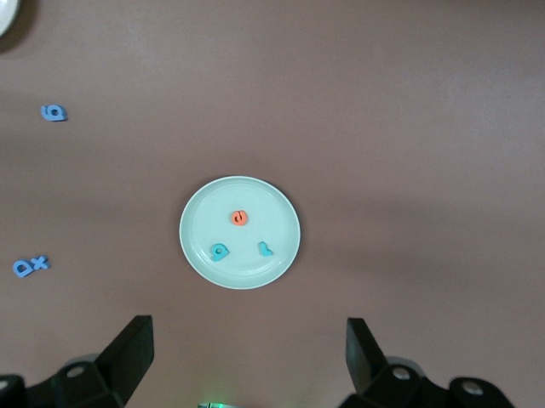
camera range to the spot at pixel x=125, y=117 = 20.4 inches
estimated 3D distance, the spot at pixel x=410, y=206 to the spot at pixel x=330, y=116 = 8.0 inches
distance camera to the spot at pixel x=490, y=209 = 21.6 inches
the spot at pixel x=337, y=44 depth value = 19.1 inches
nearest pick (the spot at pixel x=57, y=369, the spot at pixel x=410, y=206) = the spot at pixel x=410, y=206
